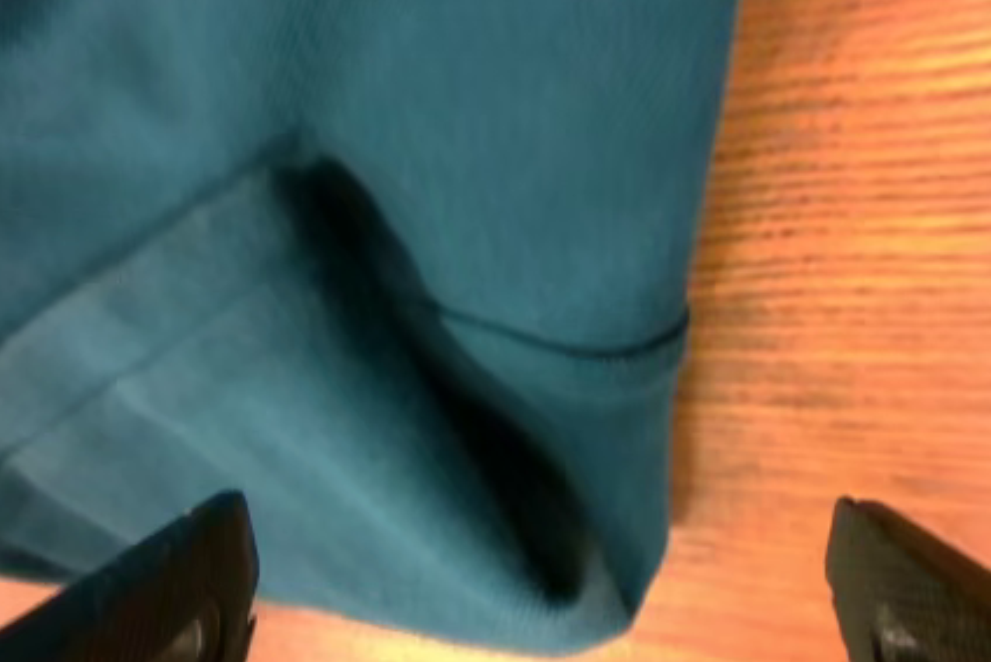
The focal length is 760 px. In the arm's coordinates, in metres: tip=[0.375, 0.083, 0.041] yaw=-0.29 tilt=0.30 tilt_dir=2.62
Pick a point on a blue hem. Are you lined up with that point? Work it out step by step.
Blue hem: pixel (405, 256)
Spot straight below the gripper: (627, 372)
Gap right in the picture ≈ -0.042 m
Gap up in the picture ≈ 0.016 m
Picture right, in the arm's axes = (cos(yaw), sin(yaw)) = (cos(-0.29), sin(-0.29)) = (0.958, -0.286)
Picture up, in the arm's axes = (-sin(yaw), cos(yaw)) = (0.286, 0.958)
Move = gap right * picture right + gap up * picture up = -0.042 * (0.958, -0.286) + 0.016 * (0.286, 0.958) = (-0.036, 0.027) m
Goal = tip + move = (0.375, 0.083) + (-0.036, 0.027) = (0.339, 0.110) m
Length of the move = sqrt((-0.036)^2 + 0.027^2) = 0.045 m
Lined up (within 0.02 m)? 0.045 >= 0.02, so no
